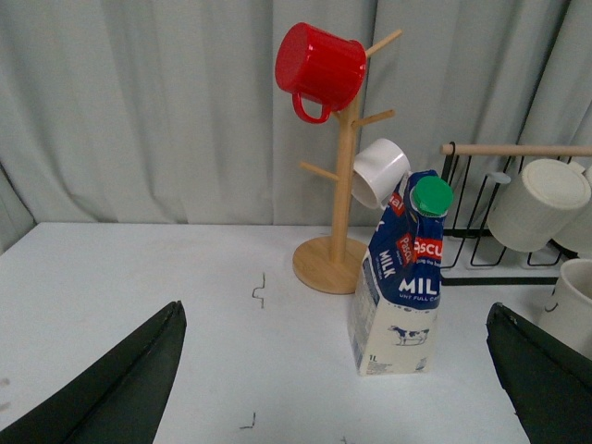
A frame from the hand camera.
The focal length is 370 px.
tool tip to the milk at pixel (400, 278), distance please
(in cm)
Roughly 21.6 cm
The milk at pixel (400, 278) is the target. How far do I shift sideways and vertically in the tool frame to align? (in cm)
Right 7.7 cm, down 11.8 cm
